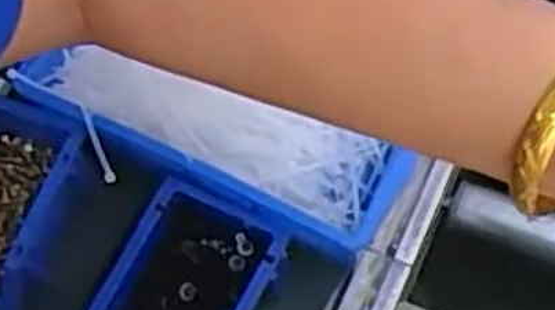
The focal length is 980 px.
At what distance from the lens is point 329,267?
0.738 m

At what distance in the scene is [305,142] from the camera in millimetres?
744

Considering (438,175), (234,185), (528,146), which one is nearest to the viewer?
(528,146)

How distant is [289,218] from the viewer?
0.689 meters

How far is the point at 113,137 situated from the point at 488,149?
472 mm

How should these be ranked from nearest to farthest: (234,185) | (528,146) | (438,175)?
(528,146)
(234,185)
(438,175)

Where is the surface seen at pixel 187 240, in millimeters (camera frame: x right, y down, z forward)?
(-64, 61, 711)

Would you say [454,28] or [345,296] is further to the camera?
[345,296]

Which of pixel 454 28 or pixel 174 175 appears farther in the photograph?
pixel 174 175

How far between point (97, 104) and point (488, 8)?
0.527 metres

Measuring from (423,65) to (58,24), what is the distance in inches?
5.25

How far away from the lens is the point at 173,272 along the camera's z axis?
706mm

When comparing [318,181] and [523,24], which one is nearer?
[523,24]

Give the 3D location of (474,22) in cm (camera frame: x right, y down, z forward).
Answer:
(5.4, -3.7, 26.9)

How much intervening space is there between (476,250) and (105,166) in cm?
31.1

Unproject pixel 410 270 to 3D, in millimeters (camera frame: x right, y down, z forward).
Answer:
(103, 90, 766)

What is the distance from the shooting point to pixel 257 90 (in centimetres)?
32.6

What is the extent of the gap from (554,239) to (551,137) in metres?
0.556

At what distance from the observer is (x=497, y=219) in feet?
2.594

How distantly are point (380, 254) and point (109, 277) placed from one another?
0.213m

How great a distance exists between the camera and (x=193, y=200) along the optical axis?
707 mm

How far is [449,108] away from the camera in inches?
10.92

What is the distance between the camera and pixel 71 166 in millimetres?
722
